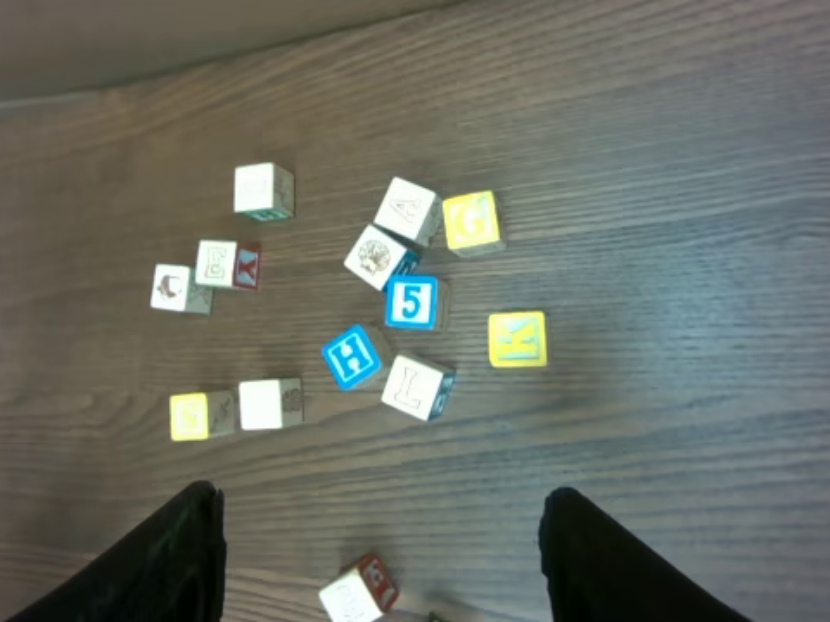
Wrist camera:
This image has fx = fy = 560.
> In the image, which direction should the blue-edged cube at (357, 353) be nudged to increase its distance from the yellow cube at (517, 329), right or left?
left
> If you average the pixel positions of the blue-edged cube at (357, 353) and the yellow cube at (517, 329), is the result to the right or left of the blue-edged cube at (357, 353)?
right
